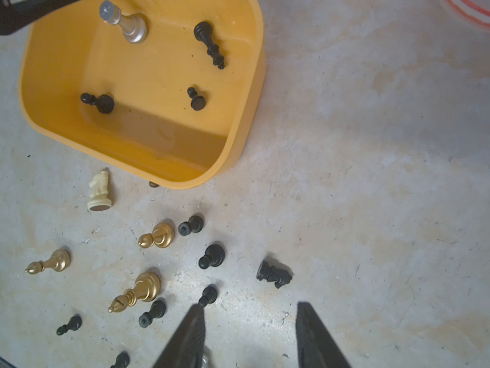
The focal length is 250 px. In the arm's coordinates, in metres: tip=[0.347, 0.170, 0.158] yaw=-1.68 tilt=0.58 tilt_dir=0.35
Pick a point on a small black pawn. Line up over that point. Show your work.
Small black pawn: pixel (213, 258)
Spot straight below the gripper: (296, 230)
Error right in the image ≈ -0.079 m
Error up in the image ≈ -0.028 m
Image right, in the arm's axes = (cos(yaw), sin(yaw)) = (cos(-1.68), sin(-1.68)) = (-0.109, -0.994)
Image up, in the arm's axes = (-sin(yaw), cos(yaw)) = (0.994, -0.109)
Move = error right × image right + error up × image up = -0.079 × (-0.109, -0.994) + (-0.028) × (0.994, -0.109) = (-0.019, 0.082) m
New position = tip + move = (0.347, 0.170) + (-0.019, 0.082) = (0.328, 0.252) m
Length of the move = √((-0.019)² + 0.082²) = 0.084 m
Lined up before moving (within 0.02 m)? 0.084 ≥ 0.02, so no
